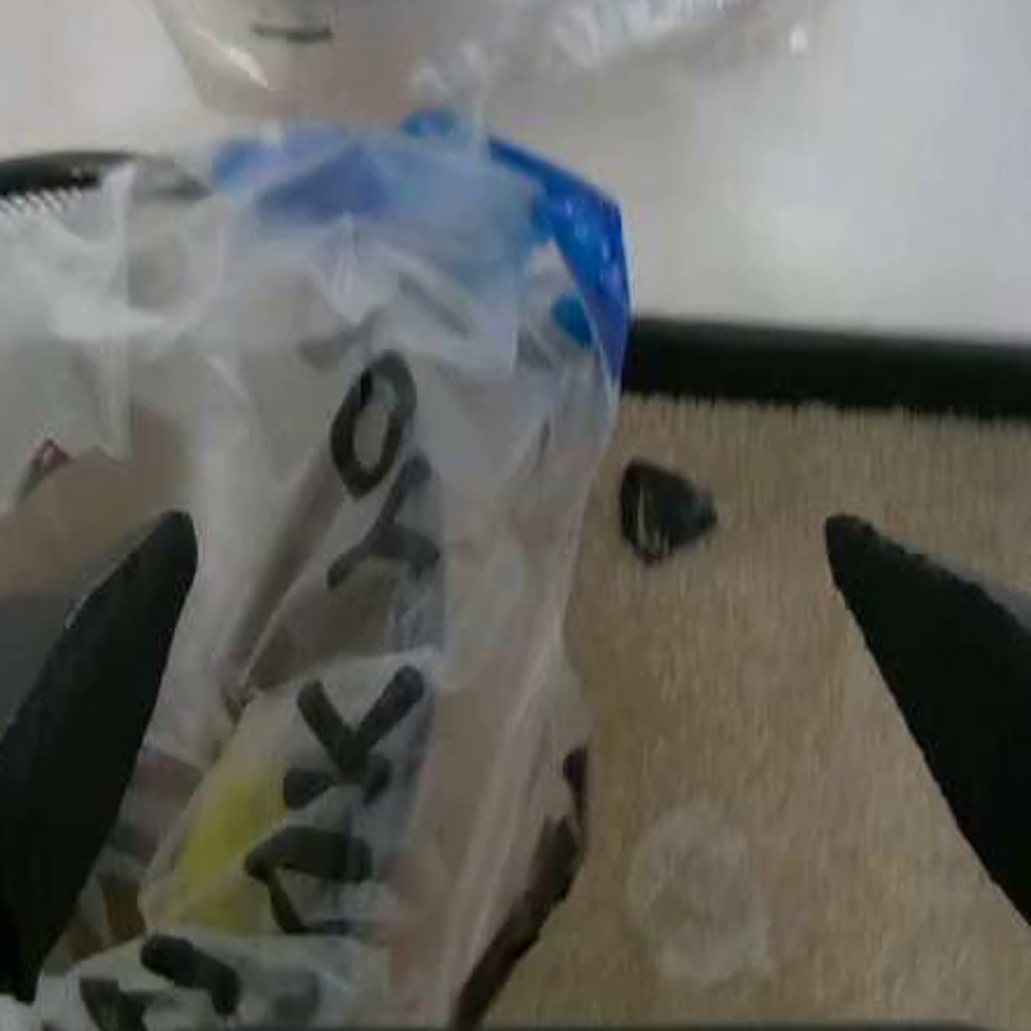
Determine the physical width of the dark scrap.
=> 5.3 cm
the depth at the dark scrap?
=> 46.7 cm
